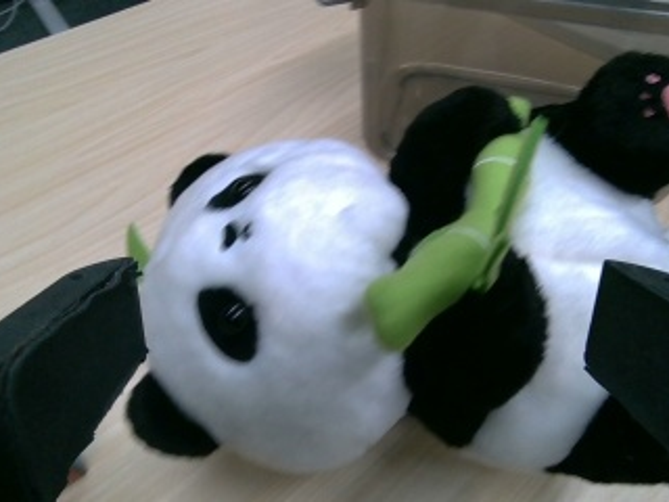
Prompt: Looking at this photo, is the point at (264, 436) or the point at (544, 111) farther from where the picture was taken?
Response: the point at (544, 111)

Prompt: I want to know how far the point at (291, 270) is from the point at (264, 436). No need to be exact.
Response: roughly 6 centimeters

Prompt: What's the z-distance of the point at (592, 277) from the camera? No need to be exact.
Response: roughly 15 centimeters

Prompt: Find the depth of the point at (291, 270). No need to be exact.
Response: roughly 14 centimeters

Prompt: How far away from the viewer does the point at (164, 268) sit? No need to be exact.
Response: roughly 16 centimeters

Prompt: I'd like the distance from the camera to the point at (316, 323). No need to be exact.
Response: roughly 14 centimeters

